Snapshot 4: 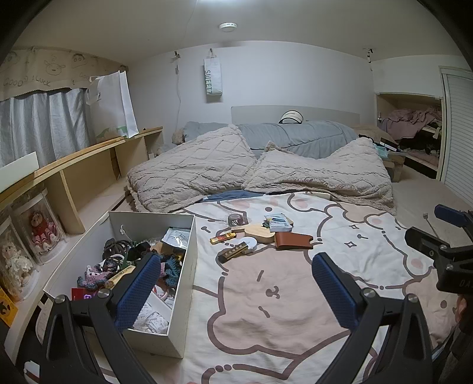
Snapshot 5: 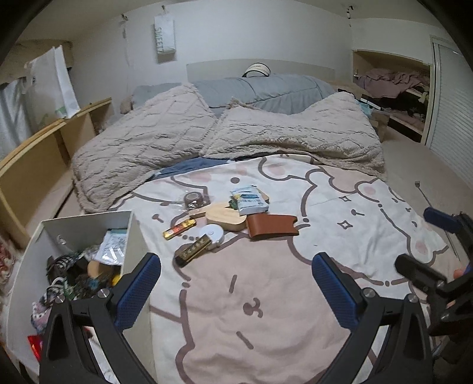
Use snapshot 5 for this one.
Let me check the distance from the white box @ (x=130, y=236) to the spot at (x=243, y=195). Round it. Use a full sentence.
The white box @ (x=130, y=236) and the spot at (x=243, y=195) are 26 cm apart.

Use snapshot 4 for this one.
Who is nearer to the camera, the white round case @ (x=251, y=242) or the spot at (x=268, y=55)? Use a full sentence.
Comparing the white round case @ (x=251, y=242) with the spot at (x=268, y=55), the nearer to the camera is the white round case @ (x=251, y=242).

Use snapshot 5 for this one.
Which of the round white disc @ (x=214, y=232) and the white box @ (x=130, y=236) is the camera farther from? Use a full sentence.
From the camera's viewpoint, the farther of the round white disc @ (x=214, y=232) and the white box @ (x=130, y=236) is the round white disc.

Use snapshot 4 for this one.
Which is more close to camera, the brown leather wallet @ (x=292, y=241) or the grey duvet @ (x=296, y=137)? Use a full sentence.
Measured from the camera, the closer of the brown leather wallet @ (x=292, y=241) and the grey duvet @ (x=296, y=137) is the brown leather wallet.

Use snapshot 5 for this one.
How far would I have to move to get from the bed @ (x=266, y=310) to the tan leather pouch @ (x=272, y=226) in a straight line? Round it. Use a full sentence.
The estimated distance from the tan leather pouch @ (x=272, y=226) to the bed @ (x=266, y=310) is 17 cm.

